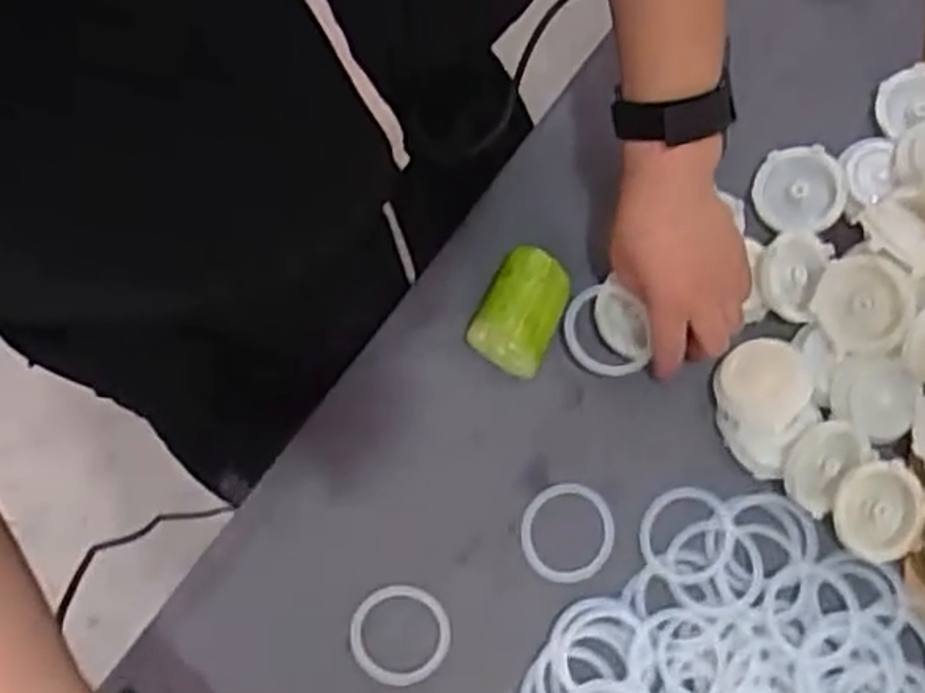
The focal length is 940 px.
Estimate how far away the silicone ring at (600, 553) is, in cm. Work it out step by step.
Opposite edges: (567, 483), (567, 584)
Real size ≈ 6.2 cm
Apparent size = 584 - 483 = 101 px
Depth = focal length × real size / apparent size = 940 × 6.2 / 101 = 57.7 cm
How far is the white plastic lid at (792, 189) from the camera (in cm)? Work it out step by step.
Opposite edges: (750, 191), (846, 190)
Real size ≈ 6.3 cm
Apparent size = √((846 - 750)² + (191 - 190)²) = 96 px
Depth = focal length × real size / apparent size = 940 × 6.3 / 96 = 61.7 cm
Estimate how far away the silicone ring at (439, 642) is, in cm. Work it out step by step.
Opposite edges: (399, 584), (399, 687)
Real size ≈ 6.2 cm
Apparent size = 687 - 584 = 103 px
Depth = focal length × real size / apparent size = 940 × 6.2 / 103 = 56.6 cm
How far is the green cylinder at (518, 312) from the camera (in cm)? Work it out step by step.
Opposite edges: (550, 254), (494, 365)
Real size ≈ 7.8 cm
Apparent size = √((550 - 494)² + (365 - 254)²) = 124 px
Depth = focal length × real size / apparent size = 940 × 7.8 / 124 = 59.1 cm
